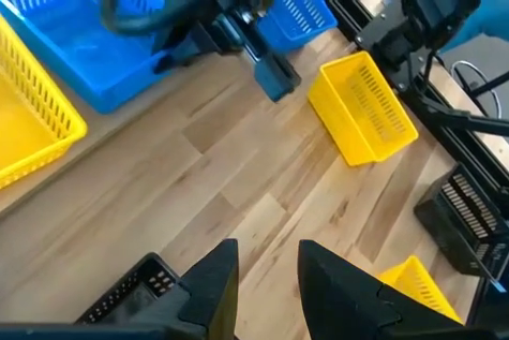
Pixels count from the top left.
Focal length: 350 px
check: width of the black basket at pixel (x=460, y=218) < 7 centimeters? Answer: no
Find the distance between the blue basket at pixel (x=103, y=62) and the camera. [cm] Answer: 36.5
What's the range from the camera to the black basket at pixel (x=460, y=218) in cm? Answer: 56.3
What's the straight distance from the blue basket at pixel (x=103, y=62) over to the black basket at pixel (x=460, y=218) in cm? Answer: 56.9
